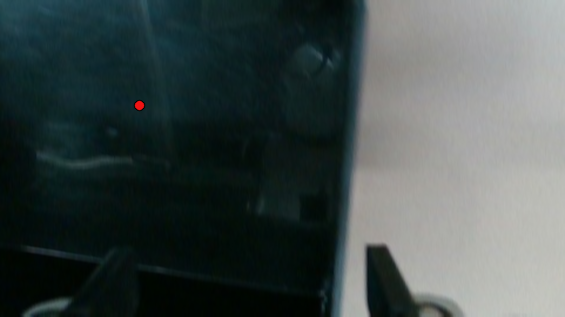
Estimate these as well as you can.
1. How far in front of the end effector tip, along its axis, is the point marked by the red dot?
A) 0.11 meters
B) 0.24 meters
A
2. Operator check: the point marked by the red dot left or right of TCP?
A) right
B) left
B
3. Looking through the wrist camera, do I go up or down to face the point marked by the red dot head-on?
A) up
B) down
A
